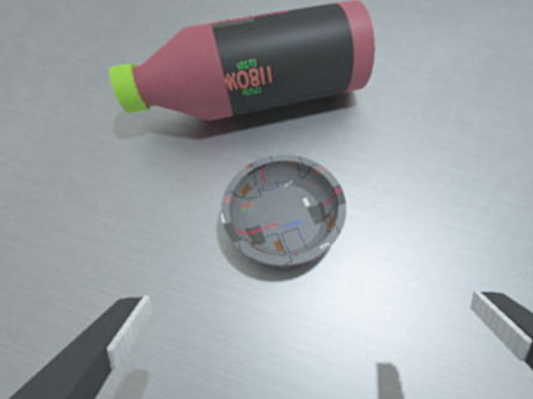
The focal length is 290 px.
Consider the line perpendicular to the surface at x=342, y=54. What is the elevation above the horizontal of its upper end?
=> around 30 deg
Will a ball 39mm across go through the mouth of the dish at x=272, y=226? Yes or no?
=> yes
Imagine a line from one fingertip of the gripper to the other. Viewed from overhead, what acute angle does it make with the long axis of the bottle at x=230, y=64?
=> around 15 deg
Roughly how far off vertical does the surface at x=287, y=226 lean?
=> around 90 deg
